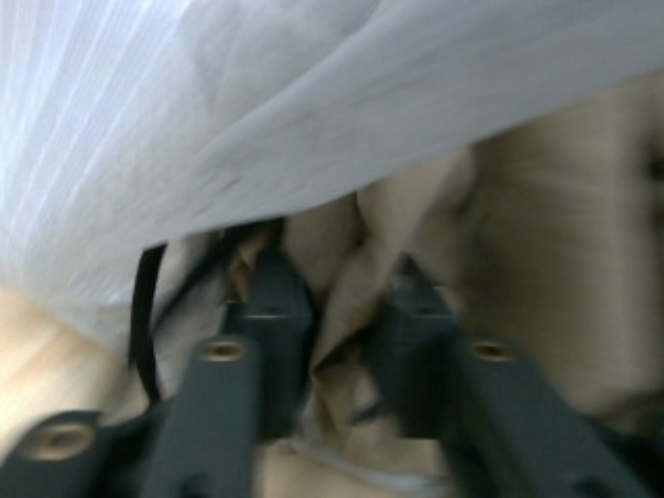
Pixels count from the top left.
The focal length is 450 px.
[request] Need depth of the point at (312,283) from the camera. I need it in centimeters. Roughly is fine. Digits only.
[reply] 9
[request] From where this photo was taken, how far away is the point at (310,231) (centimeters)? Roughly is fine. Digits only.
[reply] 9
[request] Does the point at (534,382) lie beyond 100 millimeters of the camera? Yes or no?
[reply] No.
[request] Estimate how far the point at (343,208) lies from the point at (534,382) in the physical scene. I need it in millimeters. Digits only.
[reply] 46
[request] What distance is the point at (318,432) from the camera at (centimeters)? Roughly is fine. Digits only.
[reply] 10
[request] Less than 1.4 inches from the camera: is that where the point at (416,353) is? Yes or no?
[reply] No.
